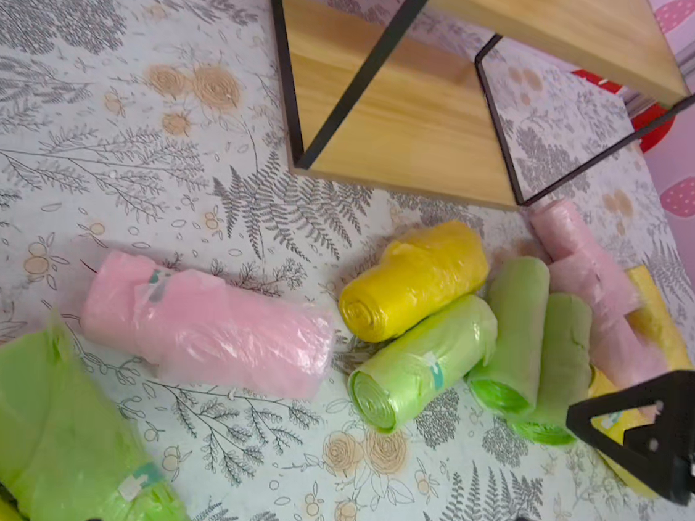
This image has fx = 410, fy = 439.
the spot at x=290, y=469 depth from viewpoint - 0.270 metres
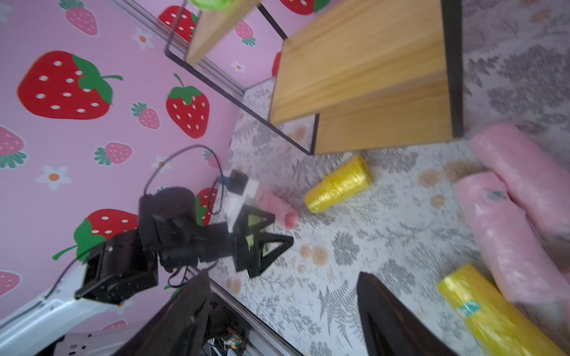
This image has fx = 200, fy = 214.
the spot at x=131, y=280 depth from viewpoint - 0.262 metres
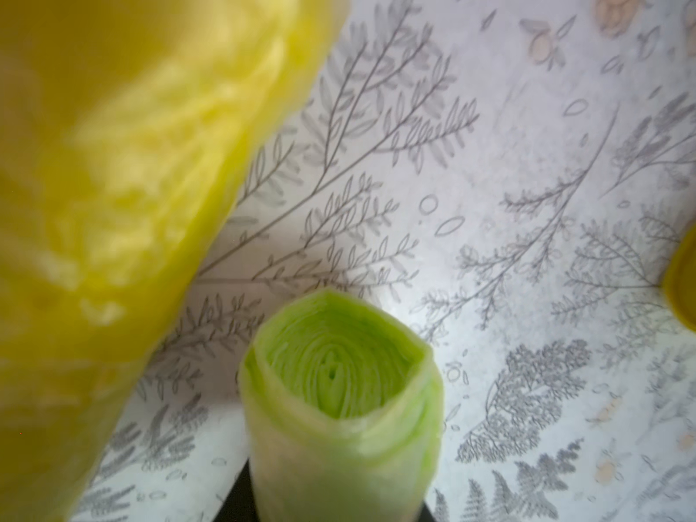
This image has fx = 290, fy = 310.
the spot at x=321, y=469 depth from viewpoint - 0.069 metres
